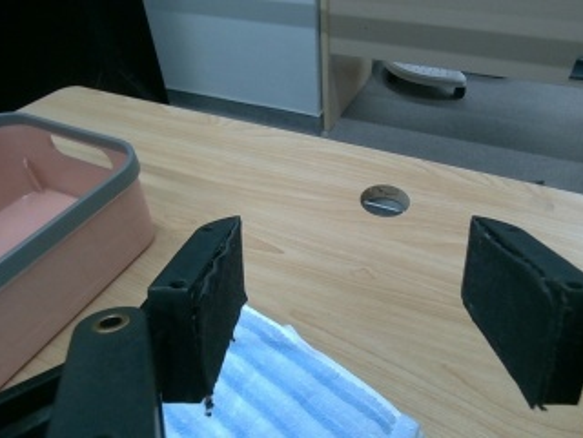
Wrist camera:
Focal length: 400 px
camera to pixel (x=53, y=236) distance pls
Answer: 272mm
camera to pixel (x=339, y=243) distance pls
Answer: 355mm
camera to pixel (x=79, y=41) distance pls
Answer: 1347mm
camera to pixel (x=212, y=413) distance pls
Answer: 240mm
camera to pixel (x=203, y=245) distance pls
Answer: 85mm
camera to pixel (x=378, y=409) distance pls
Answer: 225mm
